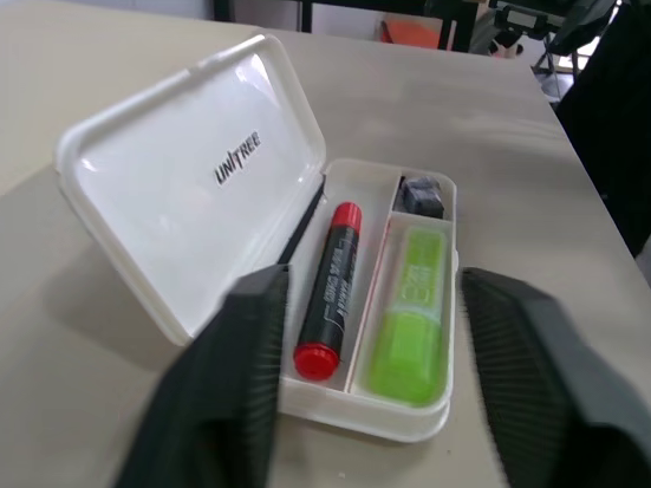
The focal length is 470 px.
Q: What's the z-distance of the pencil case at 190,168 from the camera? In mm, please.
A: approximately 197 millimetres
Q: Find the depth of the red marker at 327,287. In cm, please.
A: approximately 20.6 centimetres
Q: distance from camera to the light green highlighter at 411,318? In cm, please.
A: approximately 19.4 centimetres
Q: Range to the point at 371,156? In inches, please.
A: approximately 14.4 inches
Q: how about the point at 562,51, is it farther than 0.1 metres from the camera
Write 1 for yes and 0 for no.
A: 1
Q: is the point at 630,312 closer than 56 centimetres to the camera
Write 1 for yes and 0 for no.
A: 1
